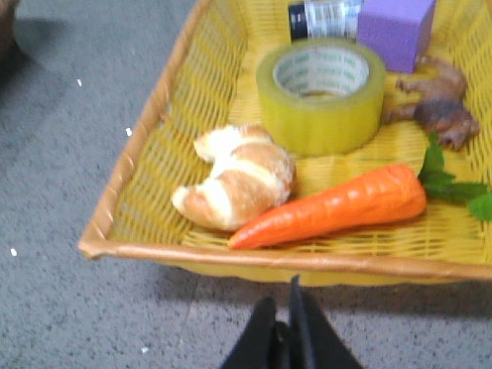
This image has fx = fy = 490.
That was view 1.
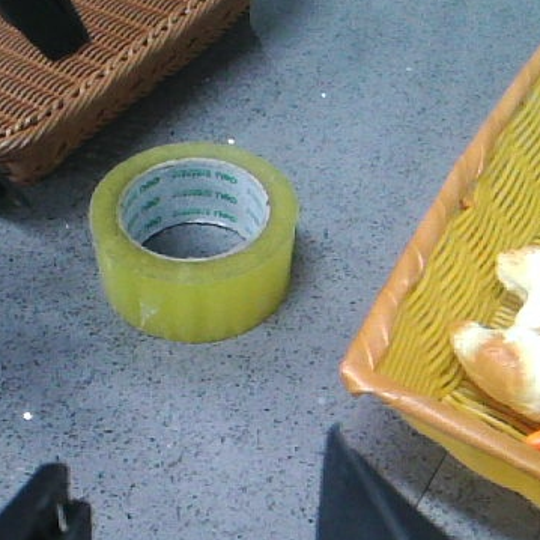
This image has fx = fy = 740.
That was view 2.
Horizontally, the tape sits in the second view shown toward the left.
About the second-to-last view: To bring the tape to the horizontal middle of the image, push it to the left.
